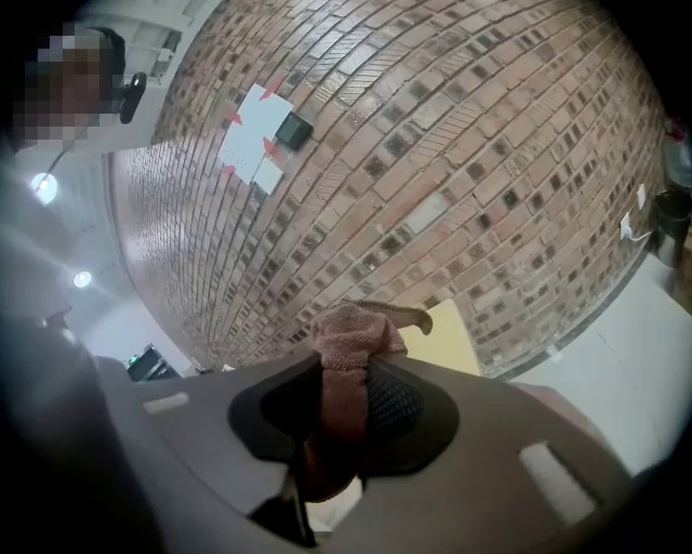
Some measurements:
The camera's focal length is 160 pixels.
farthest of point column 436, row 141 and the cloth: point column 436, row 141
